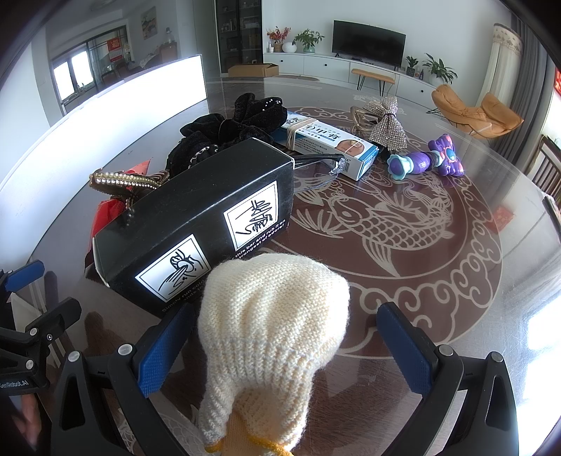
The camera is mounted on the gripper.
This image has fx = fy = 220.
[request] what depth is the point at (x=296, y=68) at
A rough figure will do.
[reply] approx. 2.1 m
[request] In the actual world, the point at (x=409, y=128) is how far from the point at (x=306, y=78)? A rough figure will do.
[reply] approx. 2.6 m
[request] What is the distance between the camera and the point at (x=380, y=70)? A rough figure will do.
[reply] approx. 1.7 m
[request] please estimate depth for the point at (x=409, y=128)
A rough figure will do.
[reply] approx. 0.3 m
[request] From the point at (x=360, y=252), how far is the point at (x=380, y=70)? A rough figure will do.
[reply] approx. 2.7 m
